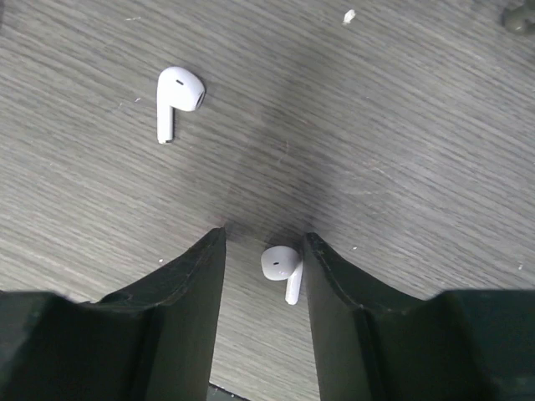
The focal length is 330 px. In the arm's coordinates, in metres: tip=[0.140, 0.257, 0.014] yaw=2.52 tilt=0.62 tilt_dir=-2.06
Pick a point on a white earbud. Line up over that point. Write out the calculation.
White earbud: at (180, 91)
Spot straight below the gripper: (263, 237)
Gap right in the picture ≈ -0.031 m
Gap up in the picture ≈ 0.064 m
Picture right, in the arm's axes = (cos(yaw), sin(yaw)) = (cos(2.52), sin(2.52)) = (-0.813, 0.582)
Picture up, in the arm's axes = (-sin(yaw), cos(yaw)) = (-0.582, -0.813)
Move = gap right * picture right + gap up * picture up = -0.031 * (-0.813, 0.582) + 0.064 * (-0.582, -0.813) = (-0.012, -0.070) m
Target = tip + move = (0.140, 0.257) + (-0.012, -0.070) = (0.128, 0.187) m
Length of the move = sqrt((-0.012)^2 + (-0.070)^2) = 0.071 m
Already lined up (within 0.02 m)? 0.071 >= 0.02, so no
